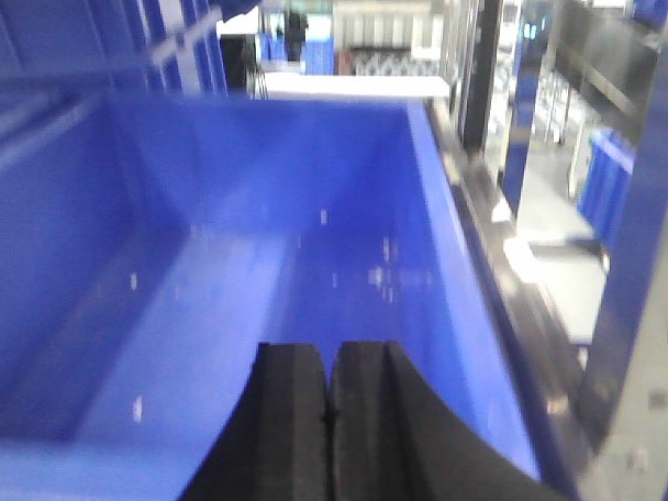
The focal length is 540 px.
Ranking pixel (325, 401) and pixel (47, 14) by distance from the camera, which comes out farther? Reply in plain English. Pixel (47, 14).
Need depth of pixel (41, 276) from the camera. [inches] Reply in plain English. I'd estimate 18.2 inches.
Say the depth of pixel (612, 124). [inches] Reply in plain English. The depth is 23.6 inches.
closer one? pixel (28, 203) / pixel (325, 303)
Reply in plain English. The closer one is pixel (28, 203).
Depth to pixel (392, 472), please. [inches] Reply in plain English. Estimated at 3.2 inches.
